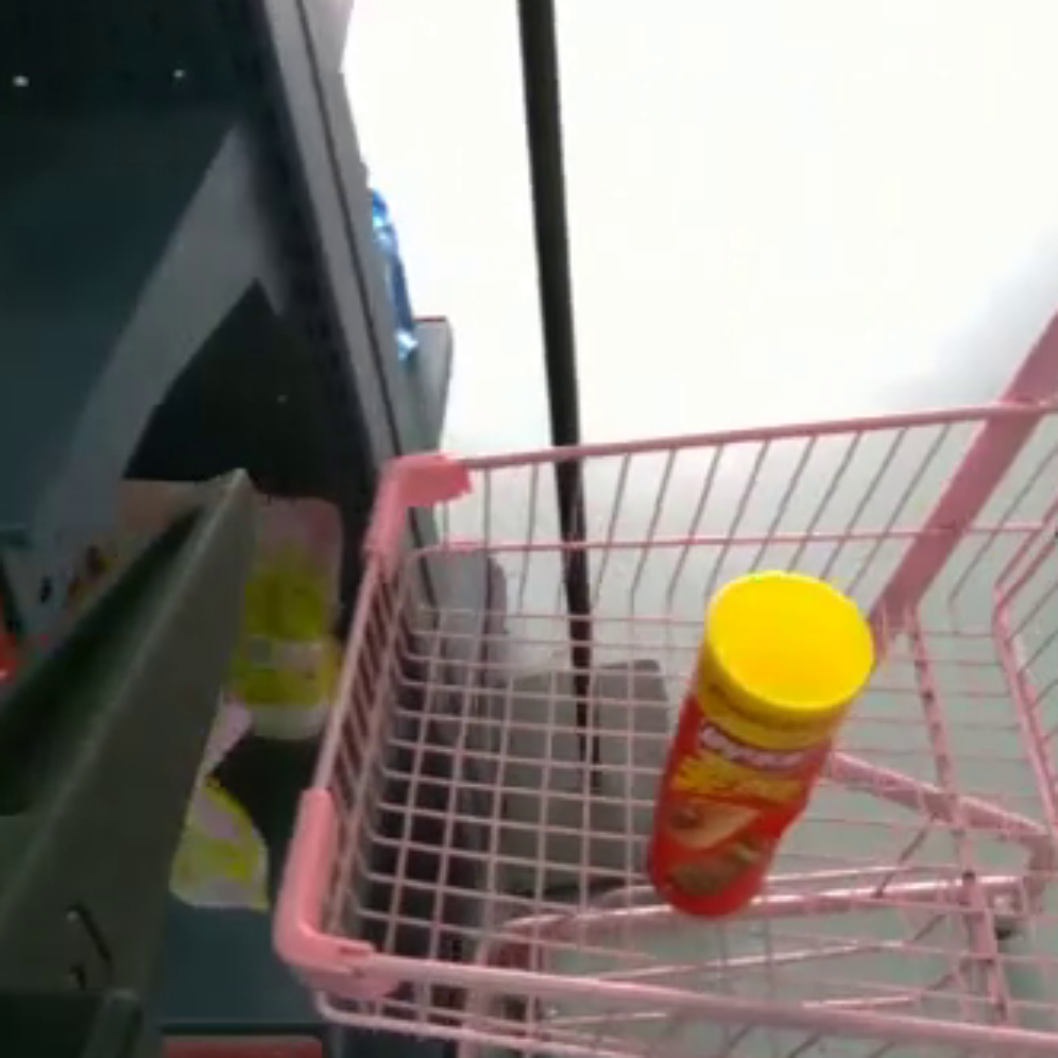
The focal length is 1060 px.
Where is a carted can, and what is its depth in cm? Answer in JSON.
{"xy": [753, 737], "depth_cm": 41.0}
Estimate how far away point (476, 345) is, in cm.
182.6
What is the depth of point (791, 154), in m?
2.173
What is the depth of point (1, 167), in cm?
44.6
